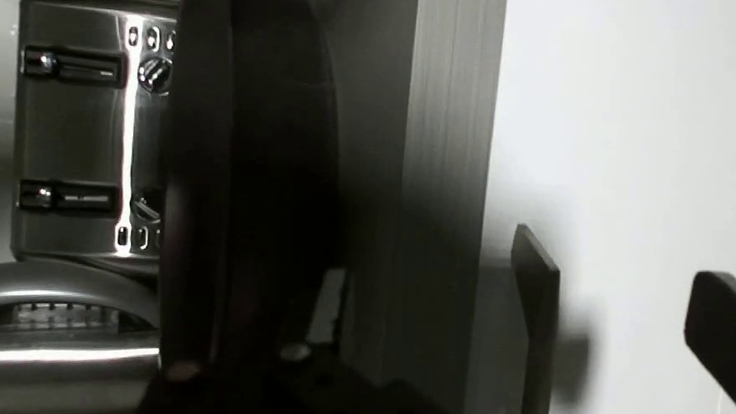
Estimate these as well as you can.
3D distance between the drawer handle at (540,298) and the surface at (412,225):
7.4 cm.
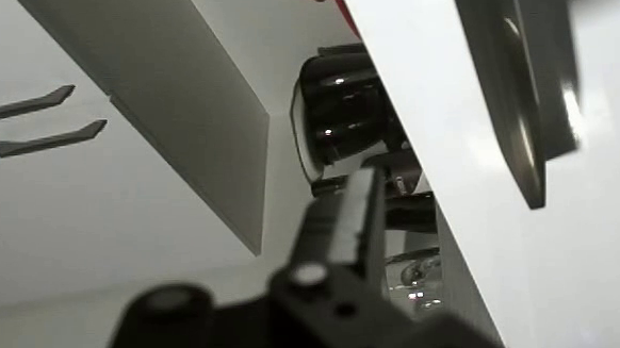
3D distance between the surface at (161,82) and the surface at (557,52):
104.3 cm.
